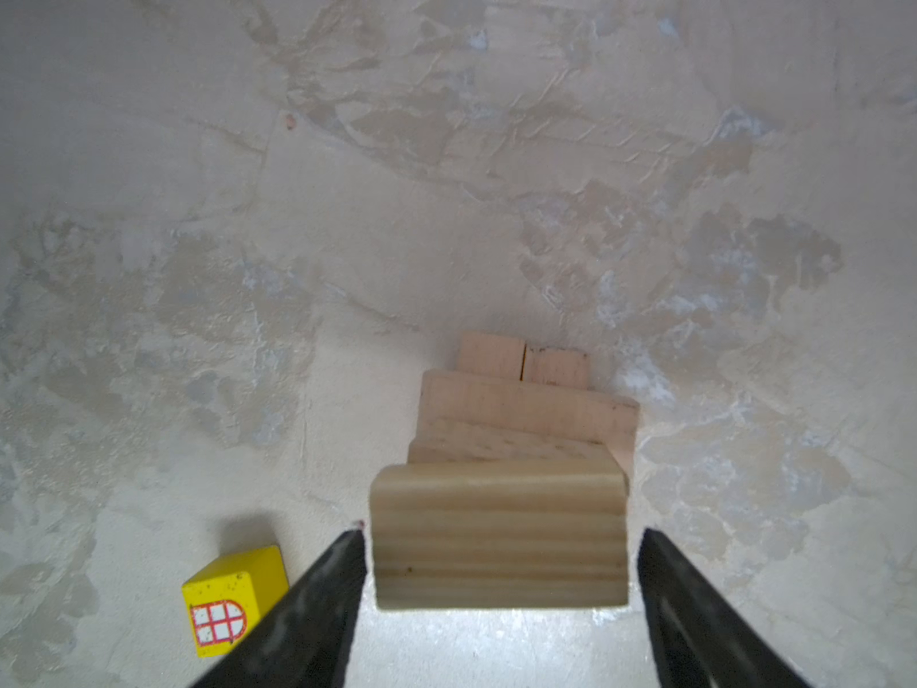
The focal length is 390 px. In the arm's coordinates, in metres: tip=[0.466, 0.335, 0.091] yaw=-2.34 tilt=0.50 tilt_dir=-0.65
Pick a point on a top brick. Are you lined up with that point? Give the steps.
Top brick: pixel (498, 571)
Where the gripper would land: (498, 560)
Gap right in the image ≈ 0.000 m
Gap up in the image ≈ 0.000 m
Image right, in the arm's axes = (cos(yaw), sin(yaw)) = (cos(-2.34), sin(-2.34)) = (-0.696, -0.718)
Image up, in the arm's axes = (-sin(yaw), cos(yaw)) = (0.718, -0.696)
Move = gap right · image right + gap up · image up = 0.000 · (-0.696, -0.718) + 0.000 · (0.718, -0.696) = (0.000, 0.000) m
New position = tip + move = (0.466, 0.335) + (0.000, 0.000) = (0.466, 0.335) m
Distance to move = √(0.000² + 0.000²) = 0.000 m
Lined up (within 0.02 m)? 0.000 < 0.02, so yes
